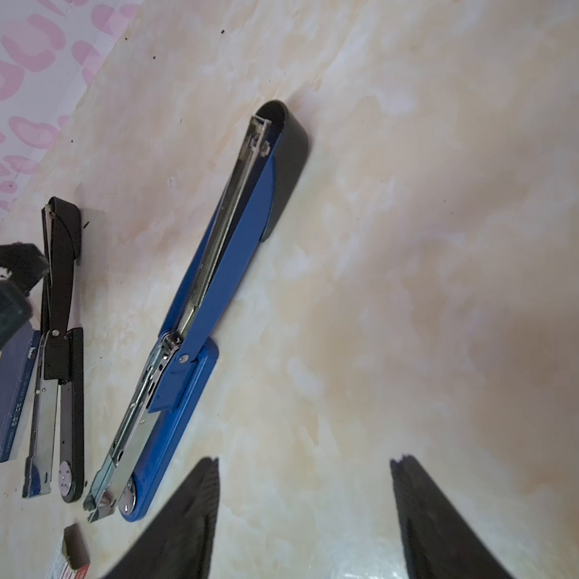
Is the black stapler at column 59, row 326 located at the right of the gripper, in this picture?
No

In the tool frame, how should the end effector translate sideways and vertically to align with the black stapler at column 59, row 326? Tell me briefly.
Go 0.243 metres to the left and 0.089 metres down.

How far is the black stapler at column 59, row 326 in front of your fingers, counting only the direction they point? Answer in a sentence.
Along the gripper's pointing direction, the black stapler at column 59, row 326 lies ahead of the fingertips by 0.216 metres.

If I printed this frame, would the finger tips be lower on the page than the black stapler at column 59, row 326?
Yes.

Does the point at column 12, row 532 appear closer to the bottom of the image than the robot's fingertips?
Yes.

